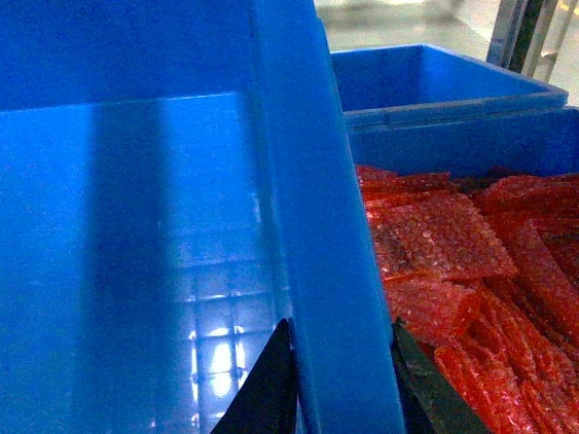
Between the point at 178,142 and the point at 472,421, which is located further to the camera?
the point at 178,142

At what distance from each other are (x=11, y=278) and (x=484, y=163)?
1.679 ft

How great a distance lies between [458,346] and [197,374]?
0.19m

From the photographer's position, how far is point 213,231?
24.9cm

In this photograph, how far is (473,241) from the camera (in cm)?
39.1

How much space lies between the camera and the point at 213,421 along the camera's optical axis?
0.20 m

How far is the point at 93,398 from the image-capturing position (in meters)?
0.21

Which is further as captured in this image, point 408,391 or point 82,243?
point 82,243

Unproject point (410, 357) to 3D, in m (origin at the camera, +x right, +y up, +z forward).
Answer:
(0.024, -0.028, 0.080)

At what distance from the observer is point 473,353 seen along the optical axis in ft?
0.95

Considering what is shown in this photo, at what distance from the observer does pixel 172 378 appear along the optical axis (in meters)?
0.21

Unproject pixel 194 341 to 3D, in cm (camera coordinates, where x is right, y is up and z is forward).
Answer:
(-5.1, -6.7, 22.1)

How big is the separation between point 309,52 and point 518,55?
35.07 inches

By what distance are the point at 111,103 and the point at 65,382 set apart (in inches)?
6.86

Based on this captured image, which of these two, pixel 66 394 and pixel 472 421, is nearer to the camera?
pixel 472 421

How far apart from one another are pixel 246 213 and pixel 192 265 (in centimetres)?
4.4

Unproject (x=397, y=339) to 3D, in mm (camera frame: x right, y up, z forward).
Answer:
(23, -26, 86)

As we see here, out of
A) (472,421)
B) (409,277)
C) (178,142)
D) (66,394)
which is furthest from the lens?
(409,277)

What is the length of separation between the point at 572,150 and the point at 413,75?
1.537 ft

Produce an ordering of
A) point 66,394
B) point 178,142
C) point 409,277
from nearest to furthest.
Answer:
point 66,394 → point 178,142 → point 409,277

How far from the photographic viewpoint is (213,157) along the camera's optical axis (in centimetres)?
26.7

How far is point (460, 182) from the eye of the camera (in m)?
0.51

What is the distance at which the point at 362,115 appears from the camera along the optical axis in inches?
19.39
